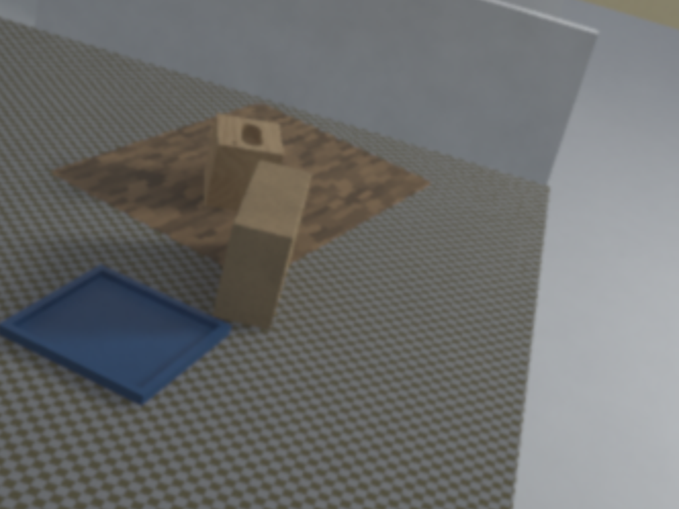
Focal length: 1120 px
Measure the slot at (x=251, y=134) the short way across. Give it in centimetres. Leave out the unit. 2.3
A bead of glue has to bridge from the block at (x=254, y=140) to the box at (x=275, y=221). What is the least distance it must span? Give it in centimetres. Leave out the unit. 7.4
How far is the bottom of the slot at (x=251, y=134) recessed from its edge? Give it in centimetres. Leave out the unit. 1.6
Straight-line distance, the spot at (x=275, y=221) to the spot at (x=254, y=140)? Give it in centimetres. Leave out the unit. 26.5
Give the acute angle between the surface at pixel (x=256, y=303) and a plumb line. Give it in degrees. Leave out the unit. 0
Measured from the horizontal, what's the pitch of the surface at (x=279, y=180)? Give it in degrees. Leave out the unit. 0
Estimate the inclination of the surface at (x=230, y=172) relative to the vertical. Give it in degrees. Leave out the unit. 0
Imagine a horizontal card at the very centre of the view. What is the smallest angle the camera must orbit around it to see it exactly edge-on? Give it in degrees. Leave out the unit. 28
